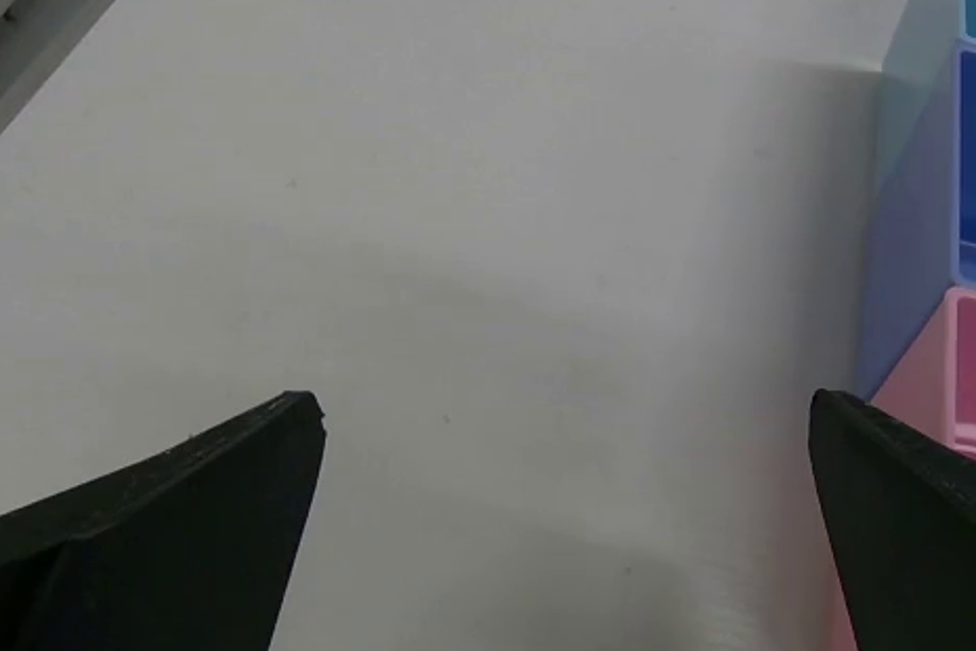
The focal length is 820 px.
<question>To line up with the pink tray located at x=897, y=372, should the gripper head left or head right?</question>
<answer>Right.</answer>
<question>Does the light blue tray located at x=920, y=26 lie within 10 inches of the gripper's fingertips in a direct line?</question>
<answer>Yes.</answer>
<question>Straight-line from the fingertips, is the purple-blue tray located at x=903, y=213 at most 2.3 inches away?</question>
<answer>No.</answer>
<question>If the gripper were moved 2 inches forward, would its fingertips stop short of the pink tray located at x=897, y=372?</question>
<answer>No.</answer>
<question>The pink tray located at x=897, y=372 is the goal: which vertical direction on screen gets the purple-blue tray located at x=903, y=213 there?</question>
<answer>Down.</answer>
